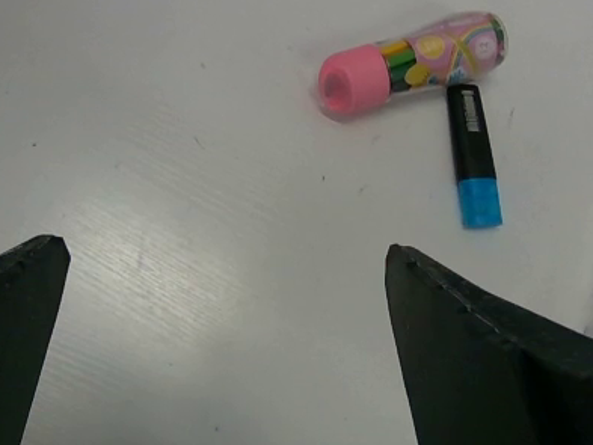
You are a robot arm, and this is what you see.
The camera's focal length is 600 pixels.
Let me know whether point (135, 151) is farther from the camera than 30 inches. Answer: no
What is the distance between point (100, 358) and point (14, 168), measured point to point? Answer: 5.2 inches
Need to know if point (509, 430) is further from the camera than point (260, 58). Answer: no
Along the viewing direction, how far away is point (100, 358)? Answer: 13.9 inches
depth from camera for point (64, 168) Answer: 14.6 inches
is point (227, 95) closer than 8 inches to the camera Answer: no
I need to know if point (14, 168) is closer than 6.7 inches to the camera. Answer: no
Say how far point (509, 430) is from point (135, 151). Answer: 13.3 inches
